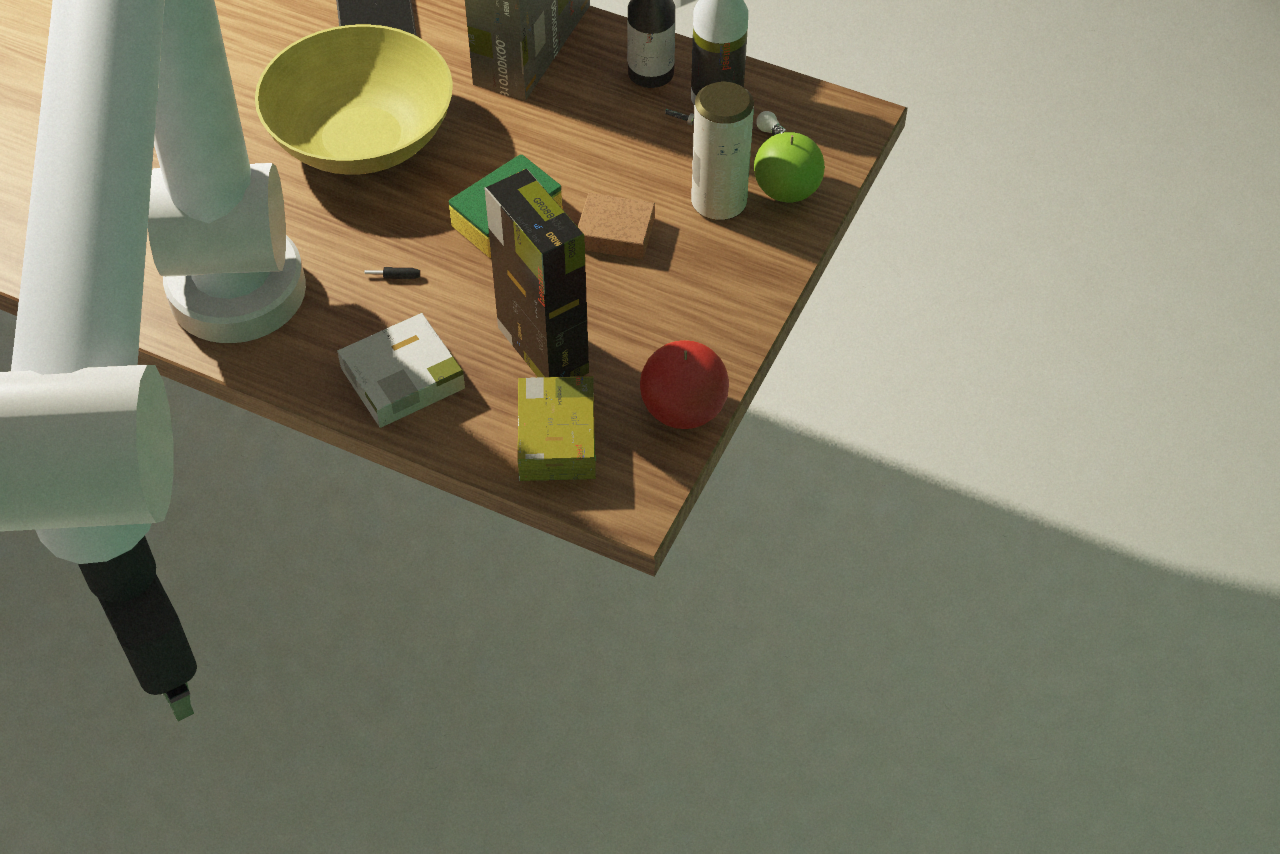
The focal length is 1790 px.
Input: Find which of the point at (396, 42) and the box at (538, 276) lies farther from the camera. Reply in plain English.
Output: The more distant is the point at (396, 42).
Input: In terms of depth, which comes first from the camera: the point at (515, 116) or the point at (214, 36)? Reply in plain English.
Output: The point at (214, 36) is closer to the camera.
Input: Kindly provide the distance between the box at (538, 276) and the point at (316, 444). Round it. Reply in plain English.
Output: Around 1.1 m.
